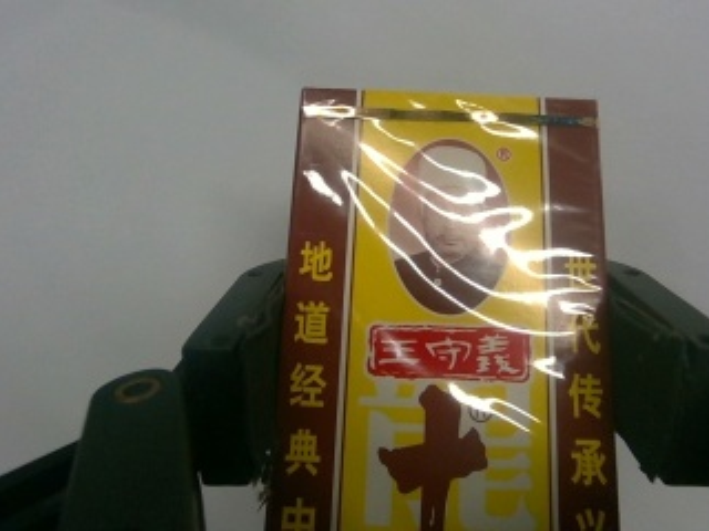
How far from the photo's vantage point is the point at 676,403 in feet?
0.21

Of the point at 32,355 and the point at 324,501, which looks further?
the point at 32,355

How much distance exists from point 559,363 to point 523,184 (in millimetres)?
33

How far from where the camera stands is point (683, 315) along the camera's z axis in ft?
0.23

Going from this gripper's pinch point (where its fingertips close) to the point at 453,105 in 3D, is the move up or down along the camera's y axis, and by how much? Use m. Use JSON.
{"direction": "up", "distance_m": 0.037}

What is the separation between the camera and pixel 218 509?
13.8 cm

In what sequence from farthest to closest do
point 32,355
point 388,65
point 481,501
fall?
point 388,65
point 32,355
point 481,501

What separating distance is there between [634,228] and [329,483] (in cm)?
13.1

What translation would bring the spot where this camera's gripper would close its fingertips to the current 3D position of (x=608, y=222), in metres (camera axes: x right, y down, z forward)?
(0.066, -0.021, 0.043)

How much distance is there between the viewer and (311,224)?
0.09 metres

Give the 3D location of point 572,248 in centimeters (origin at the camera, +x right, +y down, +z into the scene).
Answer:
(4.0, -0.3, 8.4)

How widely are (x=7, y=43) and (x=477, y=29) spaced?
0.18m

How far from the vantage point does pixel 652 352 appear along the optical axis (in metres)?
0.07

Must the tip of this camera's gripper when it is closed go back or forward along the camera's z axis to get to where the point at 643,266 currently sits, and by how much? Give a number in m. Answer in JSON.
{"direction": "forward", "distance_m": 0.037}

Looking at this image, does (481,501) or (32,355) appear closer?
(481,501)

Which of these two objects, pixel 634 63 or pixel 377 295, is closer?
pixel 377 295

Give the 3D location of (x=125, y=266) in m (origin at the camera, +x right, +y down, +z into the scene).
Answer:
(-0.075, 0.000, 0.165)

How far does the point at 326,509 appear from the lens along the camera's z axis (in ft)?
0.26

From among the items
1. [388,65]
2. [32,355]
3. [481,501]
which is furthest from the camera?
[388,65]

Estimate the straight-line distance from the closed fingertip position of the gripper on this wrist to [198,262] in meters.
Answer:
0.09

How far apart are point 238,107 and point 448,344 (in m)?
0.14

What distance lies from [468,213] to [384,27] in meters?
0.13

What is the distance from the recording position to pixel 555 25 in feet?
0.60

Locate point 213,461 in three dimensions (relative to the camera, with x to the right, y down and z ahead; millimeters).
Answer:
(-21, 29, 73)

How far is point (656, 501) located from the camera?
12.8cm

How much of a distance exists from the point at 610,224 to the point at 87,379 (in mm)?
174

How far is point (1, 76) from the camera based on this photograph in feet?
0.64
